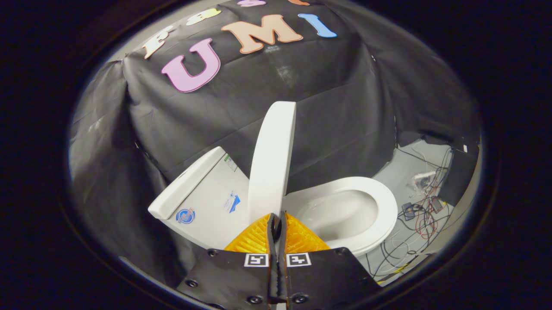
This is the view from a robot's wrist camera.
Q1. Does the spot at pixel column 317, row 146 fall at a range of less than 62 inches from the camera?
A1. yes

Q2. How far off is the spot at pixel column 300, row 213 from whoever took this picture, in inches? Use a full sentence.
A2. The range from the camera to the spot at pixel column 300, row 213 is 18.0 inches.

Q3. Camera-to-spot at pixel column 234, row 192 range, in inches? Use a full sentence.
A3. In this image, the depth of the spot at pixel column 234, row 192 is roughly 17.1 inches.

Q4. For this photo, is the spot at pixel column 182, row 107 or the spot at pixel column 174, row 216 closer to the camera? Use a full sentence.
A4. Looking at the spot at pixel column 182, row 107 and the spot at pixel column 174, row 216, what sits nearer the lens is the spot at pixel column 174, row 216.

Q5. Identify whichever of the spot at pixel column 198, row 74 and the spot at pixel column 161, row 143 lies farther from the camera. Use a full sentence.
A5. Of the spot at pixel column 198, row 74 and the spot at pixel column 161, row 143, the camera is farther from the spot at pixel column 161, row 143.

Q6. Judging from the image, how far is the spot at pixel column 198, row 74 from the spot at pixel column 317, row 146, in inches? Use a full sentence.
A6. The distance separating the spot at pixel column 198, row 74 and the spot at pixel column 317, row 146 is roughly 29.0 inches.

